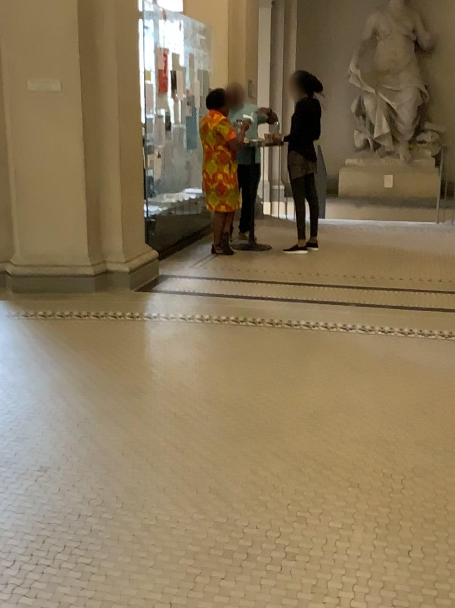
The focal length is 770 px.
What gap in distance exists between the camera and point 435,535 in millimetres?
2623

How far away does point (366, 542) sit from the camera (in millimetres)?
2577

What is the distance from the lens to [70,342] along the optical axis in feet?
15.5

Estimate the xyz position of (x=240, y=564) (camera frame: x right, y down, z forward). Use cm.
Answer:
(4, 82, 245)

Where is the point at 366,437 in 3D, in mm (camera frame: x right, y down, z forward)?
(613, 585, 3406)

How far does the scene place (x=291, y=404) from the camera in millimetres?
3781

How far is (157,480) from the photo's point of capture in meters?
2.99

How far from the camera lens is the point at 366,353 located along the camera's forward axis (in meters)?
4.54

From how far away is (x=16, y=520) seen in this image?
269cm

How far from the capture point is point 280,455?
3.23m

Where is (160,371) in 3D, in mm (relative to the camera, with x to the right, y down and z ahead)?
(-367, 373, 4237)

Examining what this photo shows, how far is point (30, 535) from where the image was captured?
102 inches
